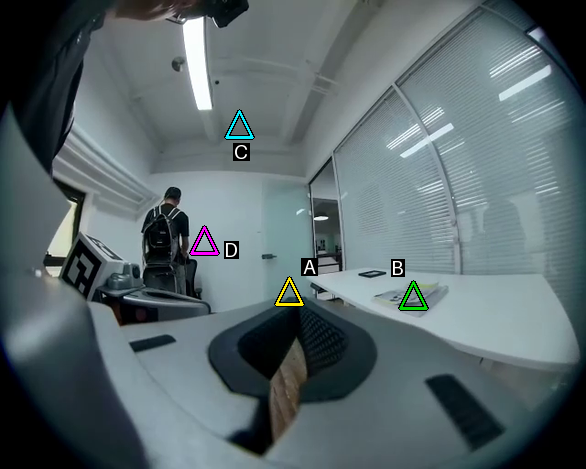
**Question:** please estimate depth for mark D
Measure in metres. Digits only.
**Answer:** 1.81

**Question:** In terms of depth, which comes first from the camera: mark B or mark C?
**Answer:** mark B

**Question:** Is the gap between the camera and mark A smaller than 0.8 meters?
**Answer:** No.

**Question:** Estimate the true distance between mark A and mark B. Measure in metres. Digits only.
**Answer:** 1.88

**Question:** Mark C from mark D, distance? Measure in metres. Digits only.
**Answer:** 2.09

